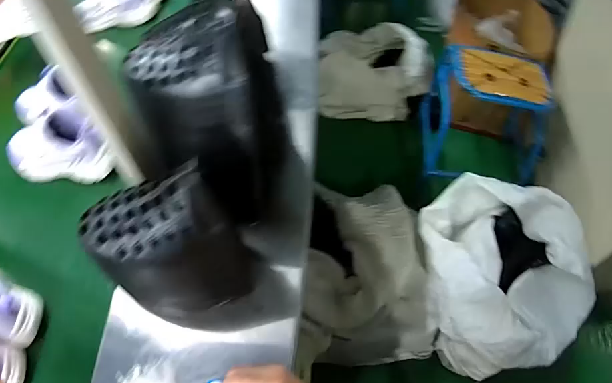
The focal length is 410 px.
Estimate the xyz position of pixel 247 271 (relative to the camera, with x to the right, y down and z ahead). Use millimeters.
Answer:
(-69, 96, 484)

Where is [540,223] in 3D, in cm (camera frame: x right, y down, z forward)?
(67.9, 8.5, 103.2)

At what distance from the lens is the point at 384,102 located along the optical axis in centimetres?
146.9

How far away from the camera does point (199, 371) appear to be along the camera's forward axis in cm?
41.6

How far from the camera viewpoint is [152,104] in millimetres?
400

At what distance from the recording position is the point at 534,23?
4.503ft

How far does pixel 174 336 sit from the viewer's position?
1.486 ft

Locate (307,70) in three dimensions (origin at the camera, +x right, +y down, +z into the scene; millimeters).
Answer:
(7, -205, 679)

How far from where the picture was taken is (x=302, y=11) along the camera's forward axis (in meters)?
0.773

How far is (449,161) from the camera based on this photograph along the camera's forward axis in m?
1.397

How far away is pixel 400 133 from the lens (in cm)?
152.4

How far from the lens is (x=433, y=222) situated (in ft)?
3.646

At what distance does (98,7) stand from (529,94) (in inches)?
45.21
